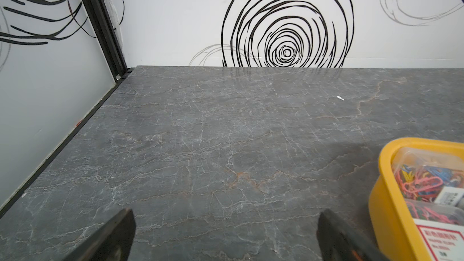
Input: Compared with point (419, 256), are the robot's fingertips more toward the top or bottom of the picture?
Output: top
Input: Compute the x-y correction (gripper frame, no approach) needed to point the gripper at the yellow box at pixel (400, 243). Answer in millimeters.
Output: 129 millimeters right, then 60 millimeters down
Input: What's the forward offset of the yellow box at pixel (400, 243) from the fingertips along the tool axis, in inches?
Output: 0.8 inches
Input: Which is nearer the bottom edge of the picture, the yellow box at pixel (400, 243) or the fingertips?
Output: the yellow box at pixel (400, 243)
